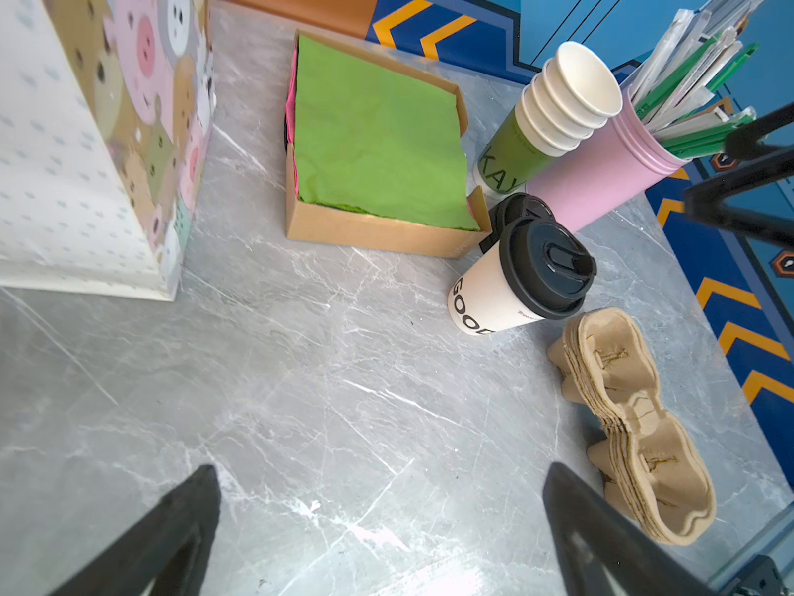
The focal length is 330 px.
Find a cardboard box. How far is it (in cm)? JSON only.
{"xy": [314, 222], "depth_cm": 30.0}
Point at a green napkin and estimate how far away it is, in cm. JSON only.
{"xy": [380, 156], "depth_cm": 34.3}
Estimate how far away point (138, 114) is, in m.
0.153
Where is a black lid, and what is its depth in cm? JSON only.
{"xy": [549, 265], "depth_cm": 27.0}
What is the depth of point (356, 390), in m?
0.299
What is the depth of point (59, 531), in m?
0.200
